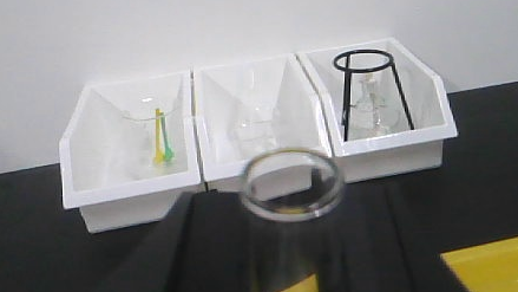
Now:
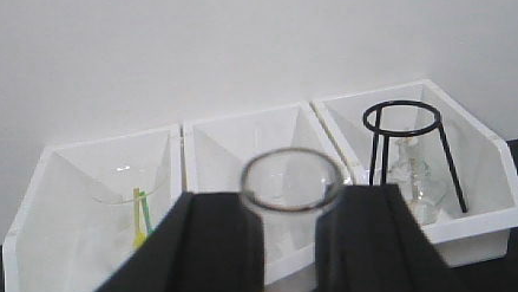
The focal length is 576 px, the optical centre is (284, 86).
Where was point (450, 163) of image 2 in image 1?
[402, 98]
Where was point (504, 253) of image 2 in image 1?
[440, 164]
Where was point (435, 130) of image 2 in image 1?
[389, 69]
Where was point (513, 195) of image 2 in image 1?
[444, 116]
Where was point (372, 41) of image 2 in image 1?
[345, 5]
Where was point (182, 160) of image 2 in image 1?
[192, 92]
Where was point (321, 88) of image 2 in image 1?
[305, 42]
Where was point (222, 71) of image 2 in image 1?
[224, 27]
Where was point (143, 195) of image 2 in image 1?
[162, 115]
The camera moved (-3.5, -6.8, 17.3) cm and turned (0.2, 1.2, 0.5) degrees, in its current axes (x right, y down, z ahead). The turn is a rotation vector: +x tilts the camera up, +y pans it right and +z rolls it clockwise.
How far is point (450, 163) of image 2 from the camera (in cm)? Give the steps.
In image 1: (402, 98)
Lens distortion: small
Corrected for the turn = (402, 98) rotated by (-0.2, -1.2, -0.5) degrees = (390, 99)
Shift in y = 99 − 163 = -64 px
Pixels from centre = 99 − 86 = 13 px
Depth = (focal length × move down − pixels from centre × move ahead) ÷ shift = (576 × (-6.8) − 13 × 17.3) ÷ (-64) = (-3916.8 − 224.9) ÷ (-64) = -4141.7 ÷ (-64) = 64.7 cm
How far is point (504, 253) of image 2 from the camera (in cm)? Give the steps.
In image 1: (440, 164)
Lens distortion: small
Corrected for the turn = (440, 164) rotated by (-0.2, -1.2, -0.5) degrees = (428, 164)
Shift in y = 164 − 253 = -89 px
Pixels from centre = 164 − 86 = 78 px
Depth = (focal length × move down − pixels from centre × move ahead) ÷ shift = (576 × (-6.8) − 78 × 17.3) ÷ (-89) = (-3916.8 − 1349.4) ÷ (-89) = -5266.2 ÷ (-89) = 59.2 cm
